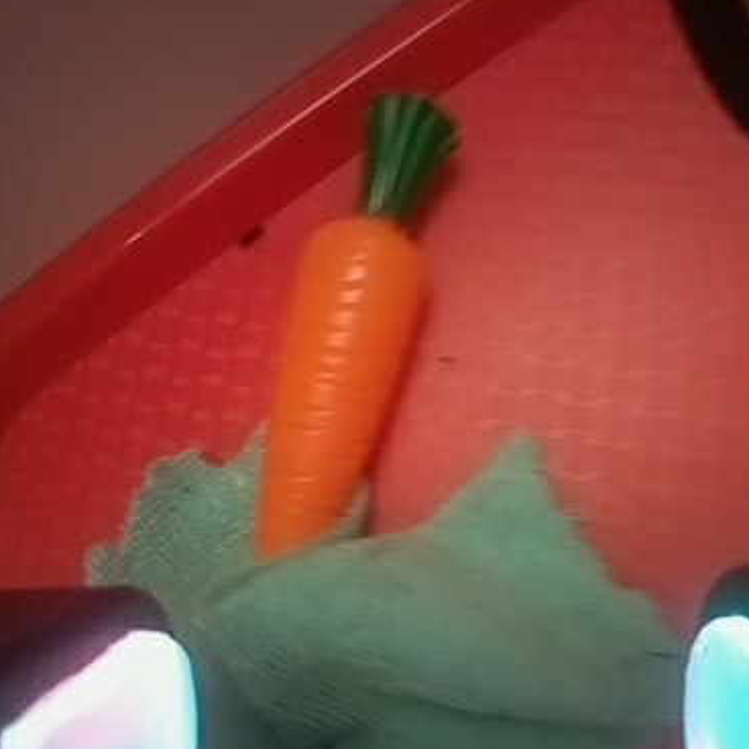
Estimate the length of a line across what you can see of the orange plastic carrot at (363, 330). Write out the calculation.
Actual size ≈ 2.8 cm
Endpoints: (288, 314), (413, 341)
Size in pixels = √((413 - 288)² + (341 - 314)²) = 128 px
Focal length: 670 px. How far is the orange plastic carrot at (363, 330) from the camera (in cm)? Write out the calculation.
Depth = focal length · actual size / size in pixels = 670 · 2.8 / 128 = 14.7 cm
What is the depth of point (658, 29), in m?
0.168
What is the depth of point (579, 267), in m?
0.160
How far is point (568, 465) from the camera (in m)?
0.150
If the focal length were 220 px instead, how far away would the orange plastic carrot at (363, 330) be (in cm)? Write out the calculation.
Depth = focal length · actual size / size in pixels = 220 · 2.8 / 128 = 4.8 cm
